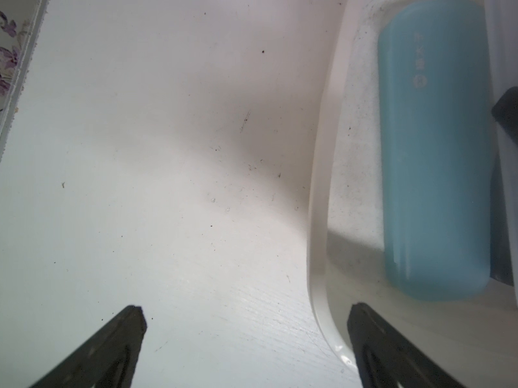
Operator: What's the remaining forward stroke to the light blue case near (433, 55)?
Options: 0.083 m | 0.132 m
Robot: 0.132 m
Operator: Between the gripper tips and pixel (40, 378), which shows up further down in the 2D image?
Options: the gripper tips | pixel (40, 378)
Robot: pixel (40, 378)
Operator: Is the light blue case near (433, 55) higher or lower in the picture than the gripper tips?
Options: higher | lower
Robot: higher
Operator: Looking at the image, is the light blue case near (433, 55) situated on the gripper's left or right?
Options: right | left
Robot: right
